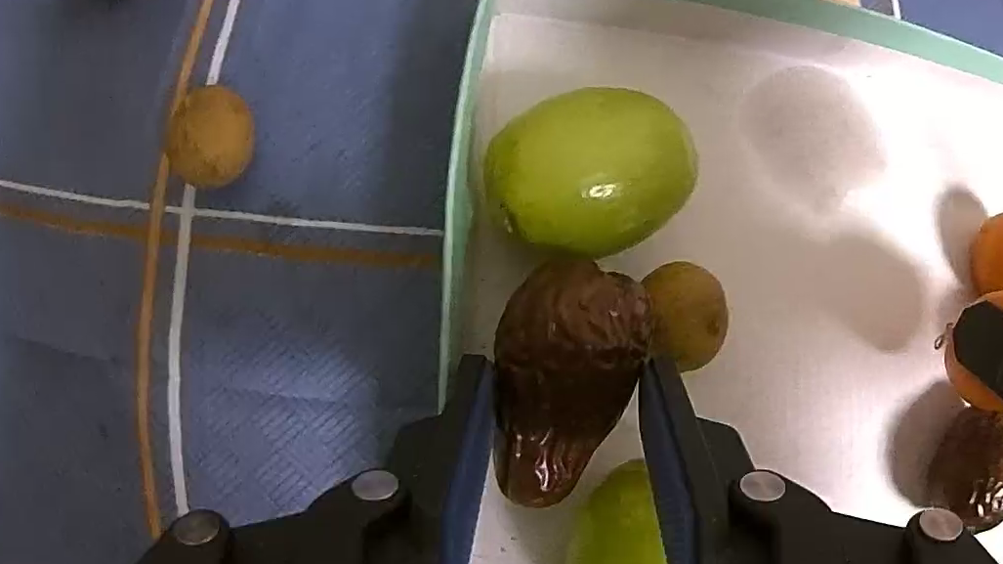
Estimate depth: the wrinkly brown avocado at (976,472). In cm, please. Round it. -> Around 14 centimeters.
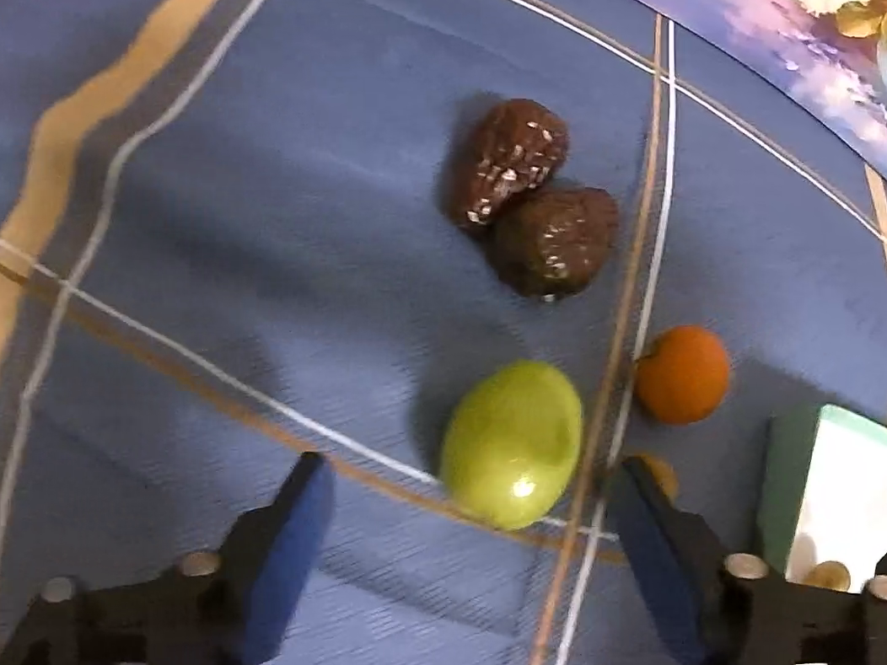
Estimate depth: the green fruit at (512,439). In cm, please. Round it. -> Around 13 centimeters.
